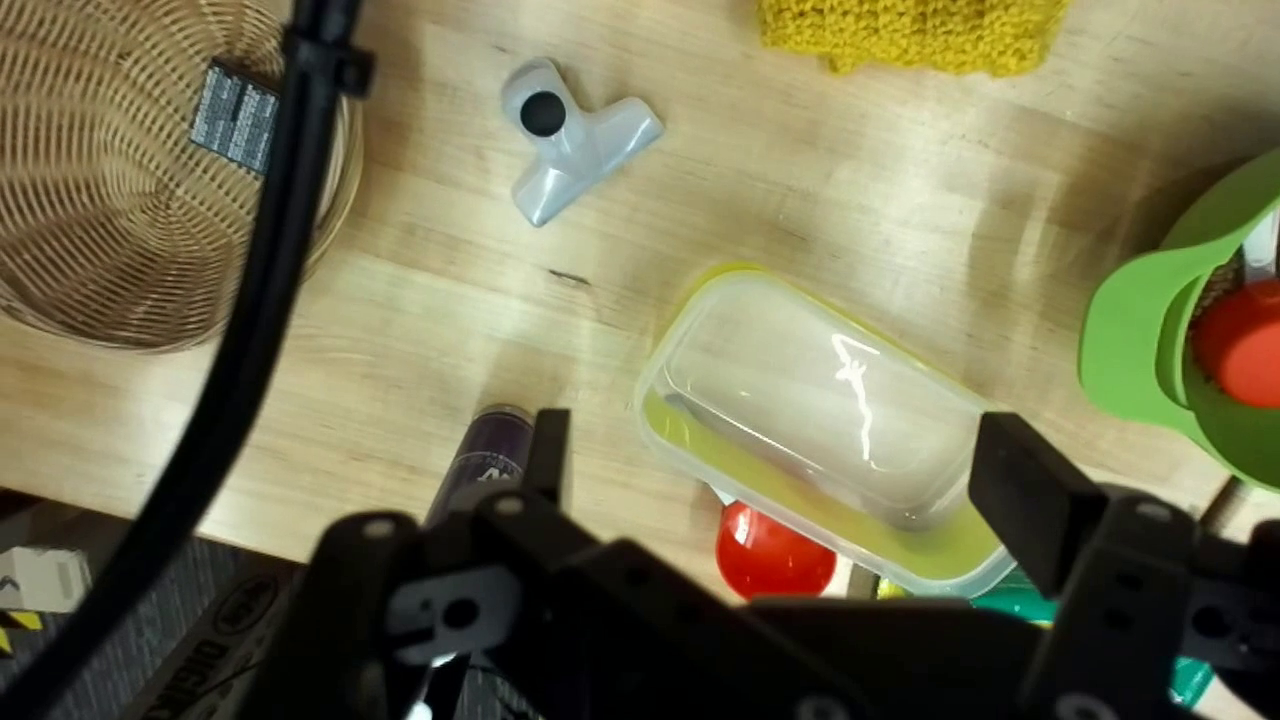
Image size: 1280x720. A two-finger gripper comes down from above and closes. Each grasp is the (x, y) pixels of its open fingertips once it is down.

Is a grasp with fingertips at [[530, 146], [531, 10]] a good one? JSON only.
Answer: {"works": false, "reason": "slips"}

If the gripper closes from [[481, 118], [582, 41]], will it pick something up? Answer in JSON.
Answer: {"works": true}

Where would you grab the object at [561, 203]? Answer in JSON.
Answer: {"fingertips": [[490, 138], [612, 81]]}

